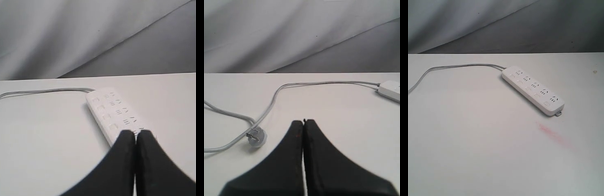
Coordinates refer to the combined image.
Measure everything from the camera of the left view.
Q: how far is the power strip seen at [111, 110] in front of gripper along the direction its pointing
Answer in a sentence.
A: Ignoring sideways offset, the power strip seen at [111, 110] is ahead of the fingertips along the gripper's pointing direction by 15 inches.
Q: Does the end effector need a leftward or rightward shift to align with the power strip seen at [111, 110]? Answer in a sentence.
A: To line up with the power strip seen at [111, 110], the gripper must shift left.
